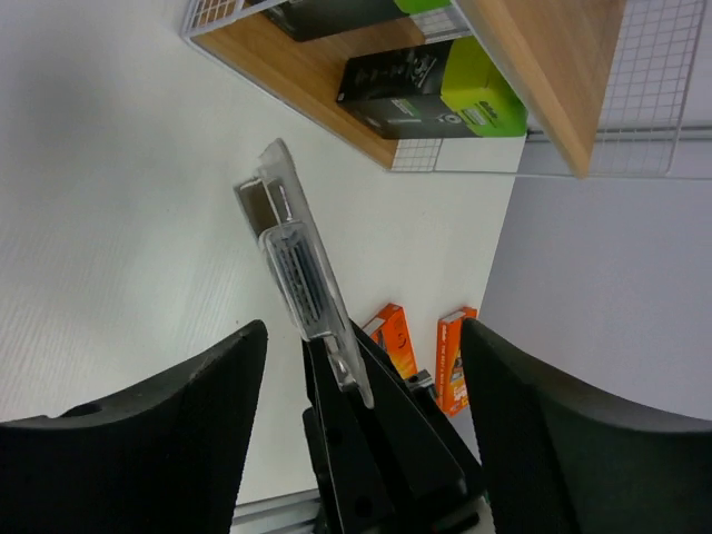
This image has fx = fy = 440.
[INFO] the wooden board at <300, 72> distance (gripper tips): 37 centimetres
